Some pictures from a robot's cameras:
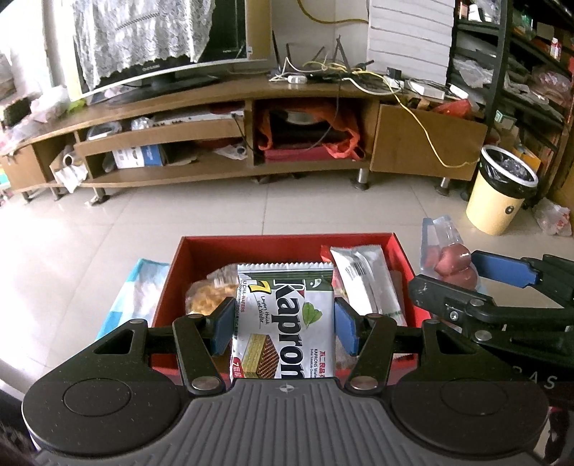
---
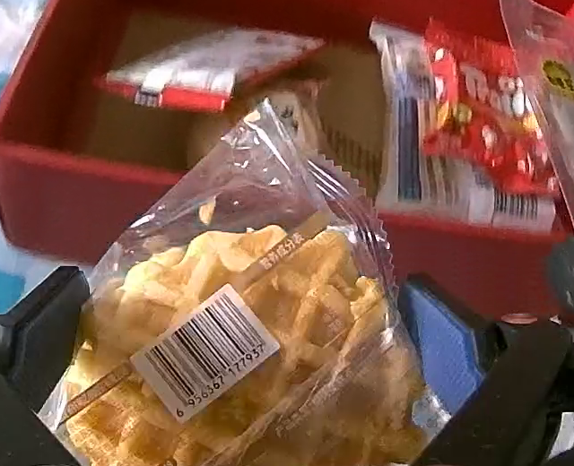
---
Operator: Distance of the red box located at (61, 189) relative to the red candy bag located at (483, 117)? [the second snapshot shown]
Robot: 19.8 cm.
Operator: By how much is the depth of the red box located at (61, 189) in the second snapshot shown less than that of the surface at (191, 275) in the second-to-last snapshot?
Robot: 10.7 cm.
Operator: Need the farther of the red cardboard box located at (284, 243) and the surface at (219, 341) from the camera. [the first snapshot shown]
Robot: The red cardboard box located at (284, 243).
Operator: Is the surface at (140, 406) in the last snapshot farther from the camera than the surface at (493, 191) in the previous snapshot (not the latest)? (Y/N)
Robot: N.
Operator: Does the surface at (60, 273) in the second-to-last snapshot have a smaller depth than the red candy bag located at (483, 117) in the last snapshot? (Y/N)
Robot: N.
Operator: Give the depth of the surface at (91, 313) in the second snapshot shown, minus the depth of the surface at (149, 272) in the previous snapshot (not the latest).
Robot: -23.4 cm.
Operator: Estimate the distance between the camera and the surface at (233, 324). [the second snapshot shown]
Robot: 13.4 cm.
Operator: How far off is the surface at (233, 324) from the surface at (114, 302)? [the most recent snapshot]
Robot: 2.6 cm.
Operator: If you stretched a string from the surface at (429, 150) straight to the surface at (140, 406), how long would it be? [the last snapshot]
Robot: 20.8 cm.
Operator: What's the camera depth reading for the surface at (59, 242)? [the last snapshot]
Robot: 26.3 cm.
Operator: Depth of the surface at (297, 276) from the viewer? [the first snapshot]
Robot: 15.0 cm.
